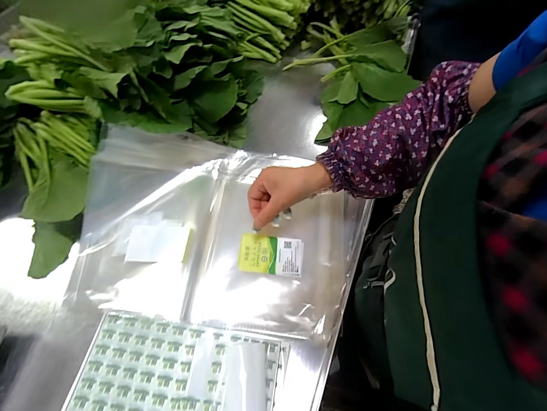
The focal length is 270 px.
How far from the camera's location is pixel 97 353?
15.50 inches

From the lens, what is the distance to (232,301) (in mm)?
415

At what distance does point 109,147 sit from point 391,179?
1.452 feet

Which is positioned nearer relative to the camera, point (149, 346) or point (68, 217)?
point (149, 346)

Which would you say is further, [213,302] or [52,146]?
[52,146]

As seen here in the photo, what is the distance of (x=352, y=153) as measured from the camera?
367 mm

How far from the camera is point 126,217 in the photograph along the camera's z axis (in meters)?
0.468

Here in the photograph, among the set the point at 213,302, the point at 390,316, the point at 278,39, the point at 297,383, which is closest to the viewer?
the point at 390,316

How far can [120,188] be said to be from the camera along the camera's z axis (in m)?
0.461

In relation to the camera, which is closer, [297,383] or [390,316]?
[390,316]

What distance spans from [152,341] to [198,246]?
151 millimetres

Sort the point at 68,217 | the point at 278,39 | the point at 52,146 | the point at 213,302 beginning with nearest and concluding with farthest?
the point at 213,302, the point at 68,217, the point at 52,146, the point at 278,39

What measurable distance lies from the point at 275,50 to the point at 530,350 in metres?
0.751

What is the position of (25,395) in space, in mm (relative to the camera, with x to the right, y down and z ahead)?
(-346, 265, 375)

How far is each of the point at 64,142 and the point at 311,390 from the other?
613 mm

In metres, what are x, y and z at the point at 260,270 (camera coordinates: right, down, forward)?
(-0.021, 0.106, 0.440)

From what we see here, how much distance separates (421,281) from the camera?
18.8 centimetres

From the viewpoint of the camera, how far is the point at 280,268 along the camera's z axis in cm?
43.6

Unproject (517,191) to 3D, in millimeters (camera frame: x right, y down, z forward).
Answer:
(135, -7, 149)

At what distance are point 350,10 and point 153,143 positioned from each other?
64.0 centimetres

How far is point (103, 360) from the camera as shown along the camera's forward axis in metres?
0.389

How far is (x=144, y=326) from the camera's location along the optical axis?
40.5 centimetres

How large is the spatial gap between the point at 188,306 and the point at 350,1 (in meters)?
0.796
